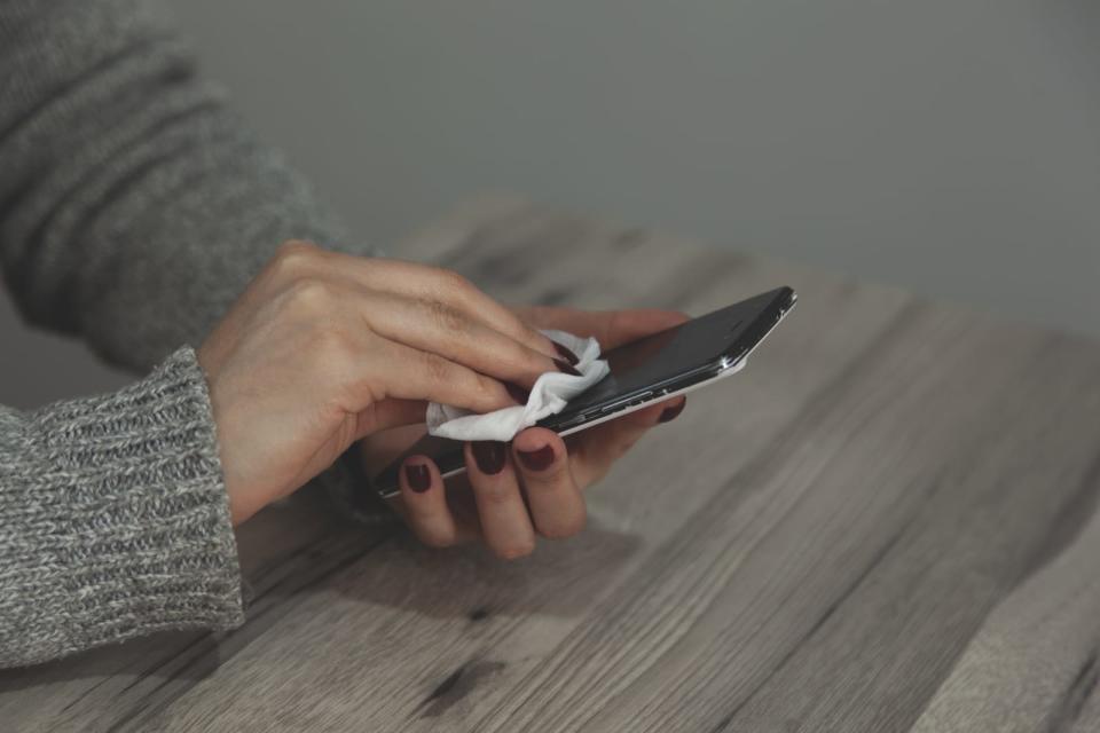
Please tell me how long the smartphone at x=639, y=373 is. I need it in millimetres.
approx. 157 millimetres
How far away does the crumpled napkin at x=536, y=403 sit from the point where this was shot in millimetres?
approx. 654 millimetres
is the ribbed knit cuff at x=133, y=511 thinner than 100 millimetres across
yes
